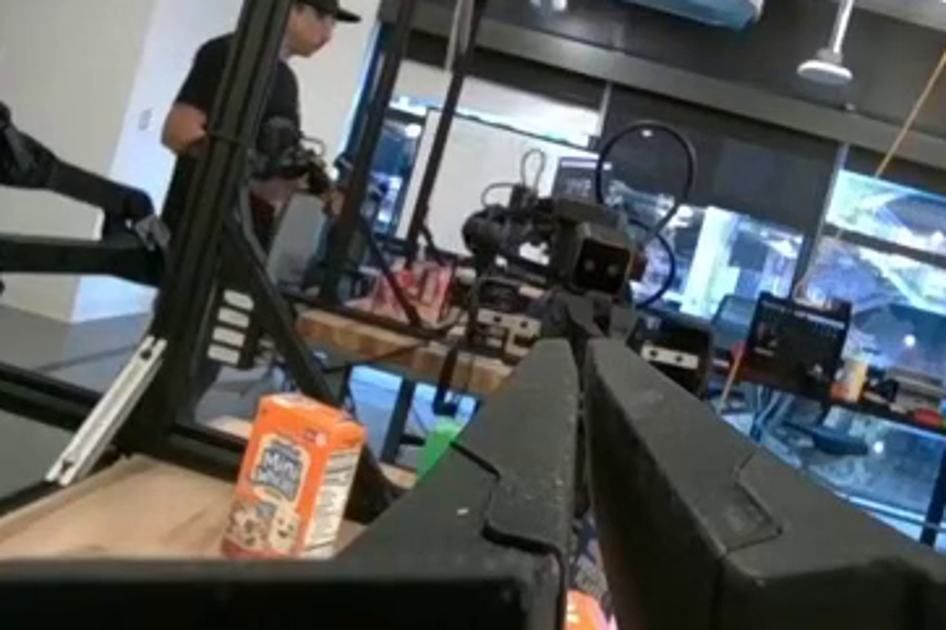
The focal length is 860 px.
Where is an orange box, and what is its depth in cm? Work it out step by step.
Pixel: (301, 456)
Opposite edges: (240, 468), (346, 498)
Apparent size = √((346 − 240)² + (498 − 468)²) = 110 px
Actual size ≈ 8.3 cm
Distance from the camera = focal length × actual size / apparent size = 860 × 8.3 / 110 = 64.9 cm
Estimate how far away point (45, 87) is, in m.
3.58
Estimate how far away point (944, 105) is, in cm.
459.7
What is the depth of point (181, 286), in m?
0.78
